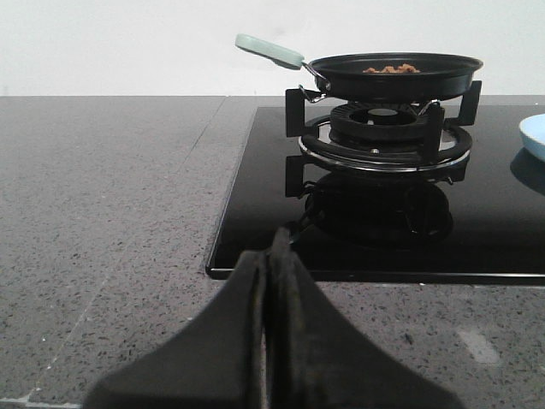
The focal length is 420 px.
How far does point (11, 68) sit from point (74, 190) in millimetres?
471

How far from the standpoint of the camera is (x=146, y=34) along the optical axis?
66.7cm

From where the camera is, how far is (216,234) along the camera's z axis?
294mm

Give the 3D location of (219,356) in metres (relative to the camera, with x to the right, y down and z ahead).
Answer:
(-0.008, 0.023, 0.066)

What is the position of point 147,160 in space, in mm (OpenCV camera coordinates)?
(-129, -46, 434)

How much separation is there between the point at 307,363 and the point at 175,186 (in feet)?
1.071

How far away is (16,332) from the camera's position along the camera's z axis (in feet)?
0.713

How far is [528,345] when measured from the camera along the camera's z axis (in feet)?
0.674

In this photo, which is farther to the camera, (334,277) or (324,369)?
(334,277)

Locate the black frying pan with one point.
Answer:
[394, 76]

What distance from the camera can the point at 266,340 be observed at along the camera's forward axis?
0.107 m

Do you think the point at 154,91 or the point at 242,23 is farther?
the point at 154,91

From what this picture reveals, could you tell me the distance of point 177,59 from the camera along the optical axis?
684 millimetres

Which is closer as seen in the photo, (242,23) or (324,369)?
(324,369)

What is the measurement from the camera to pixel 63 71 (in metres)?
0.699

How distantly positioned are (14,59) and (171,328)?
2.220 feet

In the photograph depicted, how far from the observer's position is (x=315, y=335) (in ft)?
0.246

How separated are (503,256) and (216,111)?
17.78 inches
